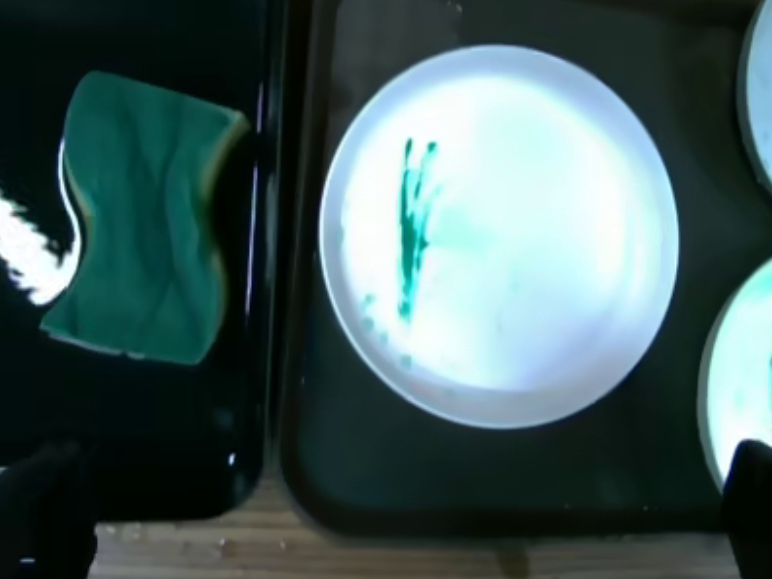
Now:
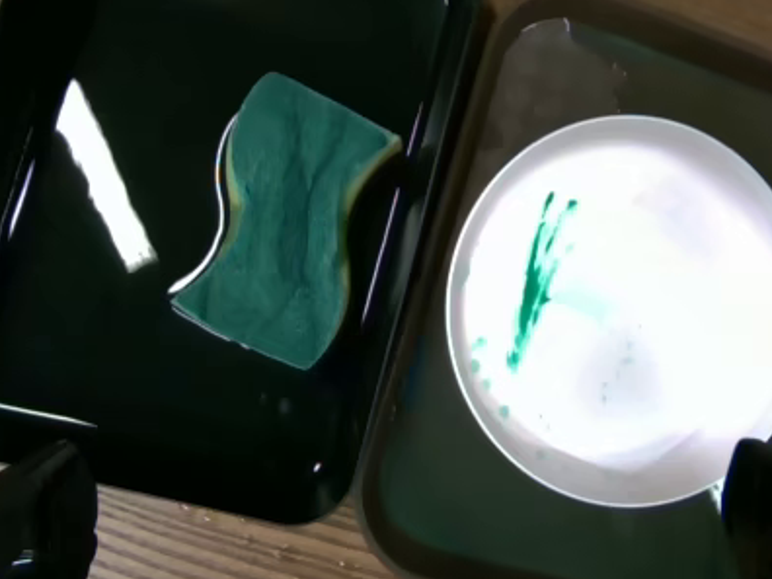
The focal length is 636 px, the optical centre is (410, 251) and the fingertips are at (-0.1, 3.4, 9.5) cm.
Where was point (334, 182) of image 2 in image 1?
[182, 171]
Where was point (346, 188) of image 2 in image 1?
[197, 174]
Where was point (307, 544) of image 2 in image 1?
[242, 535]
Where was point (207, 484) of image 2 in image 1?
[122, 500]
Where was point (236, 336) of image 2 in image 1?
[115, 345]
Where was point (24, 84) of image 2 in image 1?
out of view
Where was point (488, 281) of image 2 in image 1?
[364, 238]
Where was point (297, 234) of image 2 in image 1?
[156, 231]
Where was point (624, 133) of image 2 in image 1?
[465, 67]
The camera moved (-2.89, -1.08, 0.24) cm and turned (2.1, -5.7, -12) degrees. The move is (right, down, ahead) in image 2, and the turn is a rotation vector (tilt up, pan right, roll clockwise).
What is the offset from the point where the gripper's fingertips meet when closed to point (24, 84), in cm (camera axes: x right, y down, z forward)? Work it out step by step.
In image 1: out of view, so can't triangulate
Estimated depth ≈ 27.1 cm
Right of the camera ≈ -16.6 cm
Down from the camera ≈ -7.2 cm
From the fingertips = (right, down, depth) - fingertips = (-16.6, -7.2, 27.1) - (-0.1, 3.4, 9.5) = (-16.5, -10.6, 17.6) cm
Between the fingers? no
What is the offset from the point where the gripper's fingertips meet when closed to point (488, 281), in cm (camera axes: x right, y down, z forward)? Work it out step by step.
In image 1: (364, 238)
Lens distortion: small
Corrected for the turn = (364, 238) rotated by (-2.1, 5.7, 12) degrees = (428, 259)
Disparity in x = 428 - 488 = -60 px
Pixels from centre = 428 - 410 = 18 px
Depth = (focal length * move right - pixels from centre * move ahead) / disparity = (636 * (-2.89) - 18 * 0.24) / (-60) = (-1838.04 - 4.32) / (-60) = -1842.36 / (-60) = 30.7 cm
Right of the camera = (x - centre x) * depth / focal length = (488 - 410) * 30.7 / 636 = 3.8 cm
Down from the camera = (y - centre y) * depth / focal length = (281 - 251) * 30.7 / 636 = 1.4 cm
From the fingertips = (right, down, depth) - fingertips = (3.8, 1.4, 30.7) - (-0.1, 3.4, 9.5) = (3.9, -2.0, 21.2) cm
Between the fingers? no
